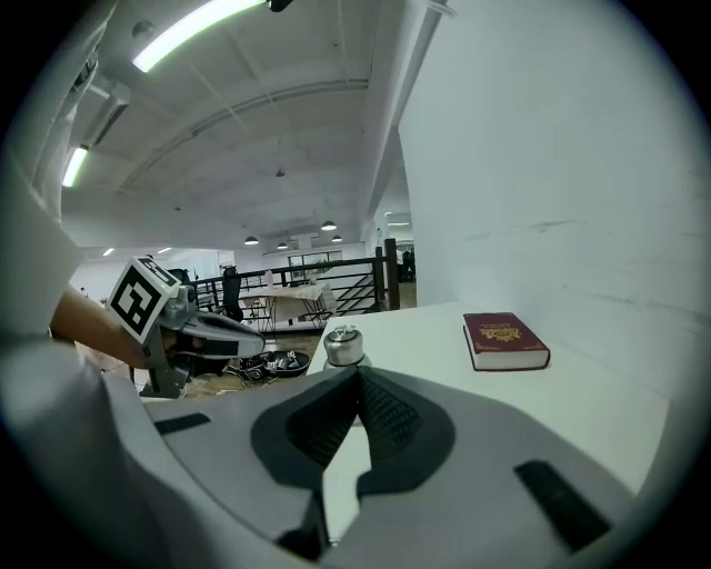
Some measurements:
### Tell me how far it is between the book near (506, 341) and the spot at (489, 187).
approx. 0.505 meters

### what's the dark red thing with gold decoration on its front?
a book

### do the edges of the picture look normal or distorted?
distorted, fisheye-like with dark corners

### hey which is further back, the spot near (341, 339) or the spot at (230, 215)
the spot at (230, 215)

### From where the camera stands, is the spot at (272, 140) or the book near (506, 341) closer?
the book near (506, 341)

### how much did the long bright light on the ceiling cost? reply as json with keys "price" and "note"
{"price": null, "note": "can't tell the price from a photo"}

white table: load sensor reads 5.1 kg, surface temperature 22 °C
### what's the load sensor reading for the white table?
the white table's load sensor reads 5.1 kg.

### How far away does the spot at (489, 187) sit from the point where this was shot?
approx. 0.445 meters

